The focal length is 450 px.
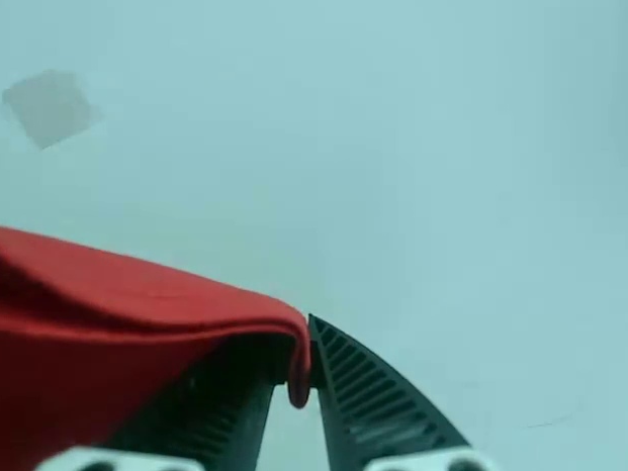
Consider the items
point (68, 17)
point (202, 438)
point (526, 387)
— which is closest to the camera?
point (202, 438)

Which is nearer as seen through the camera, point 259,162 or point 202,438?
point 202,438

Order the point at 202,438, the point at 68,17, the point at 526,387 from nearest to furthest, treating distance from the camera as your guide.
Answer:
1. the point at 202,438
2. the point at 68,17
3. the point at 526,387

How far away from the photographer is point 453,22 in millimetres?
479

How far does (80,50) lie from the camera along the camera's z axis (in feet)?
1.48

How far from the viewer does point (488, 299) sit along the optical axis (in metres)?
0.52

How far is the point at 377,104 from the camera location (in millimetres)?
488

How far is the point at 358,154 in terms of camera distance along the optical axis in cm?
49.4

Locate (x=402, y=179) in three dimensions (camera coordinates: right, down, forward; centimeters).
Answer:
(9.8, -6.2, 49.8)

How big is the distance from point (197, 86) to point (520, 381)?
0.49 metres

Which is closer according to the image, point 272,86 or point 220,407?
point 220,407

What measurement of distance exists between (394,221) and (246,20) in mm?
263

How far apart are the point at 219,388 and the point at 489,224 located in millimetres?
466

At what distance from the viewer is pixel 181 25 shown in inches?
18.19

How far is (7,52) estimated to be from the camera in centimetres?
44.0

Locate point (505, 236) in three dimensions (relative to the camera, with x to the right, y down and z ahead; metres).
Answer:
(0.217, 0.001, 0.512)

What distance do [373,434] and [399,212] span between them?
1.407ft

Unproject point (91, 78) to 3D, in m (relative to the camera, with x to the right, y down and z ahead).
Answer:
(-0.221, -0.156, 0.461)

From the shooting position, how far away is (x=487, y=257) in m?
0.51

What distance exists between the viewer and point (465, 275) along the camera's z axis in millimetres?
515

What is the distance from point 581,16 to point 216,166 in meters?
0.42

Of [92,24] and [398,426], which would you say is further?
[92,24]

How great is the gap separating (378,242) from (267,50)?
9.29 inches
